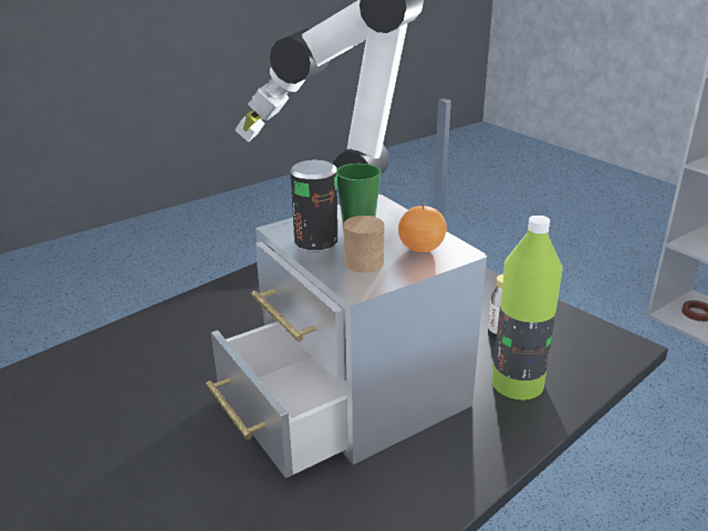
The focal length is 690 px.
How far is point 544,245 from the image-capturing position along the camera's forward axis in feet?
3.418

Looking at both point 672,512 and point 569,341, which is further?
point 672,512

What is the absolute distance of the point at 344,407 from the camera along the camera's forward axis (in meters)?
1.002

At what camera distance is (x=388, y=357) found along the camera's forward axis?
0.978 metres

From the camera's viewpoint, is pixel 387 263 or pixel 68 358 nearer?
pixel 387 263

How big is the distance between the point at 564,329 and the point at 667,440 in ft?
3.394

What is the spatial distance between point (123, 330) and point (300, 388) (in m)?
0.410

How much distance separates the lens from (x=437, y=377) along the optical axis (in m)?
1.060

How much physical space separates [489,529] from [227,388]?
103.6 cm

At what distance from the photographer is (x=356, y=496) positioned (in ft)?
3.216

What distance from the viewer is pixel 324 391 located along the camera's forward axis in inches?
45.51

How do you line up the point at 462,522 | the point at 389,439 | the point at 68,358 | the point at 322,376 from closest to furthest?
the point at 462,522
the point at 389,439
the point at 322,376
the point at 68,358

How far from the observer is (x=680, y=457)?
2048mm

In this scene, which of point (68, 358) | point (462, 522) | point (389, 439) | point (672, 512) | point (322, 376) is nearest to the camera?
point (462, 522)

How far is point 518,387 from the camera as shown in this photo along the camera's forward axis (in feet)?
3.756

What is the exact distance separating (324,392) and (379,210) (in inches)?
12.41

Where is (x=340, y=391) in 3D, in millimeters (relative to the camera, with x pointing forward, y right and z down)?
(1156, -23, 209)

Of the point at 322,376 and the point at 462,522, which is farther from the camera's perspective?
the point at 322,376

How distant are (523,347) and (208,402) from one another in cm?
52.6

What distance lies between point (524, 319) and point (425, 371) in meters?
0.181

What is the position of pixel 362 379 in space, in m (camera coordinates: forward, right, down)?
(0.966, 0.012, 0.160)

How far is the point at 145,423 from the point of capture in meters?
1.116

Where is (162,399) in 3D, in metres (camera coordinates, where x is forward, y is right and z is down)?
(1.165, -0.322, 0.226)
